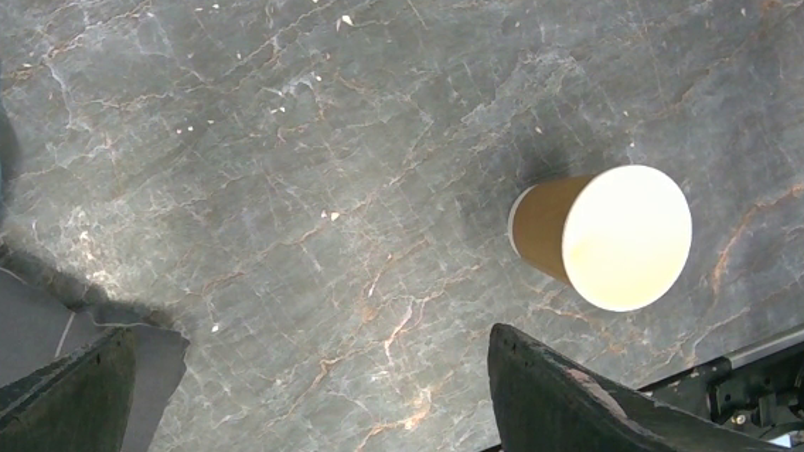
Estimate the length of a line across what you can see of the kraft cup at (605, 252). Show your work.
True span ~ 8.4 cm
Opposite edges: (589, 176), (617, 310)
Apparent span = sqrt((617 - 589)**2 + (310 - 176)**2) = 137 px
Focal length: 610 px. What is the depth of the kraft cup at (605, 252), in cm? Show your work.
Distance from the camera = focal length * true span / apparent span = 610 * 8.4 / 137 = 37.4 cm
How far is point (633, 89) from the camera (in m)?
0.45
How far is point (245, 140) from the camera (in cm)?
39.9
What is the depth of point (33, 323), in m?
0.34
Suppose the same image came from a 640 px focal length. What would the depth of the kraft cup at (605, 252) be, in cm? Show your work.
Distance from the camera = focal length * true span / apparent span = 640 * 8.4 / 137 = 39.2 cm
